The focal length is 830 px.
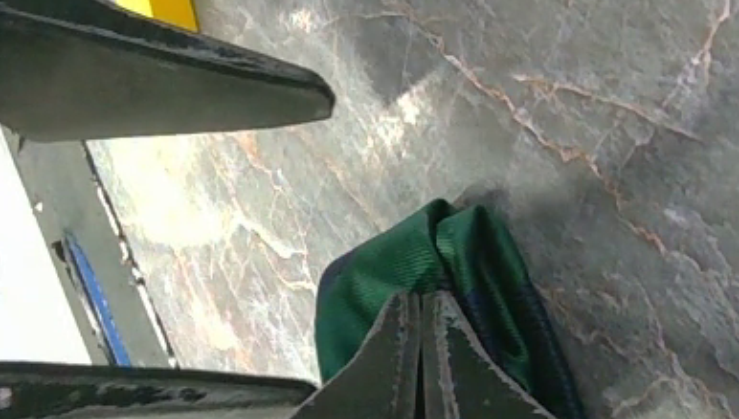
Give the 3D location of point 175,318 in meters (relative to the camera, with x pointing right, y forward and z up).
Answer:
(-0.073, 0.321, -0.041)

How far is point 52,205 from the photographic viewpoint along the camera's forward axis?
0.433m

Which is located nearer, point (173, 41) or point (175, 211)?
point (173, 41)

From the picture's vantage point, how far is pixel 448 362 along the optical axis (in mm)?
106

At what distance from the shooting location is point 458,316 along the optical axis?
127 millimetres

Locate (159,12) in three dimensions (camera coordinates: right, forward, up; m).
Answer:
(-0.058, 0.235, 0.055)

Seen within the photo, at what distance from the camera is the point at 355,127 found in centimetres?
18.3

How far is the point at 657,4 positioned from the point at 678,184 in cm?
2.5

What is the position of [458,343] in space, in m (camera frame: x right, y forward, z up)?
(0.012, 0.113, -0.018)

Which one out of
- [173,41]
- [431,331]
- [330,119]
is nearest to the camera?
[431,331]

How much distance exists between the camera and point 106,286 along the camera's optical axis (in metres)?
0.390

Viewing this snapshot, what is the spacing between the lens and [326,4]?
18.1 cm

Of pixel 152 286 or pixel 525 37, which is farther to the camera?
pixel 152 286

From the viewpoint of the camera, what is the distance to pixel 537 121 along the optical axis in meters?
0.136

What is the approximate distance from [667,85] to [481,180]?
46 millimetres

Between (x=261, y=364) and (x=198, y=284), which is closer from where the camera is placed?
(x=261, y=364)

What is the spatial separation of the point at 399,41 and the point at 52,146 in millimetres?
294

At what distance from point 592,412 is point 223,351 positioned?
6.76 inches

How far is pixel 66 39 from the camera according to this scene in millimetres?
150

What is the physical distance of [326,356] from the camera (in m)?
0.169

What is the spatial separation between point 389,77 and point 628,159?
61mm

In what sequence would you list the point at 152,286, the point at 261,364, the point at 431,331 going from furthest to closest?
the point at 152,286 → the point at 261,364 → the point at 431,331

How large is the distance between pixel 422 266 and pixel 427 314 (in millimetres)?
22
